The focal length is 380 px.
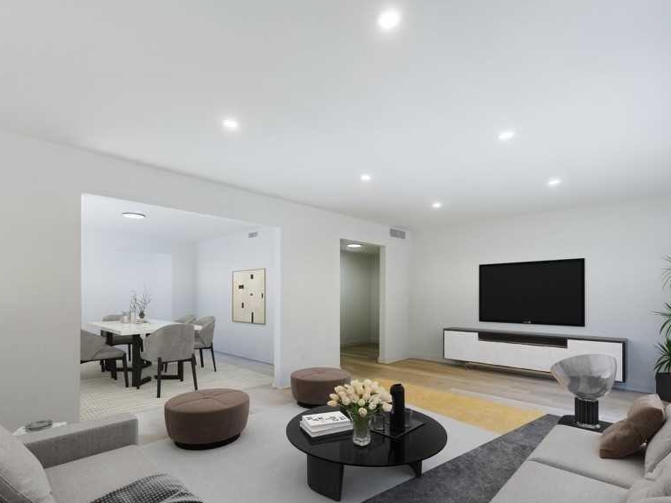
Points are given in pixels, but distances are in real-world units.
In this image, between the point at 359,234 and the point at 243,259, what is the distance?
257cm

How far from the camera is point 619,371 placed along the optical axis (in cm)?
505

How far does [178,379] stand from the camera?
5538 mm

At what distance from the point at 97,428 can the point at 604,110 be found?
13.1 ft

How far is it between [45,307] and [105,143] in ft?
4.99

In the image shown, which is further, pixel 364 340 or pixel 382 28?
pixel 364 340

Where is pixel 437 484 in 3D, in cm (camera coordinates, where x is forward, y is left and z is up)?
(256, -71, -161)

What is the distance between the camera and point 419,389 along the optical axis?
5090 mm

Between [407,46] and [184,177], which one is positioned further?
[184,177]

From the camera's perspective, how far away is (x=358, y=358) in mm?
7701

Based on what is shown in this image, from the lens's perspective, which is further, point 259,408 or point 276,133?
point 259,408

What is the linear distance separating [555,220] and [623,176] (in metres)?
1.77

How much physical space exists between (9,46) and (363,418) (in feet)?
9.75

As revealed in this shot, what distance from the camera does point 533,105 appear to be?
275 centimetres

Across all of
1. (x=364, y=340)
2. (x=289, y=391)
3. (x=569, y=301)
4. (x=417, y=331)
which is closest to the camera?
(x=289, y=391)

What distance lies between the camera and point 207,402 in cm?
323

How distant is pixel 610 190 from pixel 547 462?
418cm

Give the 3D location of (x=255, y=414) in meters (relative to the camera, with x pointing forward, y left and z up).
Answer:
(4.02, 0.87, -1.77)

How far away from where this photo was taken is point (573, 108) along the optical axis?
9.18ft

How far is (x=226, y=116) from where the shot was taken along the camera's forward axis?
2.93 metres

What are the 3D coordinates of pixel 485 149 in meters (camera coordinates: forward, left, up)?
(3.57, -1.37, 0.92)

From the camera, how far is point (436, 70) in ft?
7.68

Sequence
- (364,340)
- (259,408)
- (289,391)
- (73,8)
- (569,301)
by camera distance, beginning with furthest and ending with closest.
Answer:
1. (364,340)
2. (569,301)
3. (289,391)
4. (259,408)
5. (73,8)
